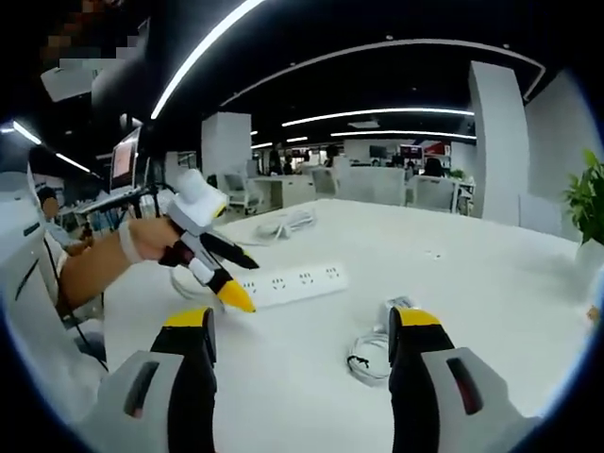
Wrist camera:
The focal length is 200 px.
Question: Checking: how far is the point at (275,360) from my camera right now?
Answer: 0.181 m, roughly.

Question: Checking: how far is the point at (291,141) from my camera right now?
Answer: 5.101 m, roughly.

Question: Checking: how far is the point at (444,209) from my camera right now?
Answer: 1.549 m, roughly.

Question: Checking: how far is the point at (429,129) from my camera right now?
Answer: 3.896 m, roughly.

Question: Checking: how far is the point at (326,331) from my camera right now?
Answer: 0.225 m, roughly.

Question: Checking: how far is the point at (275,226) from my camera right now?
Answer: 0.569 m, roughly.

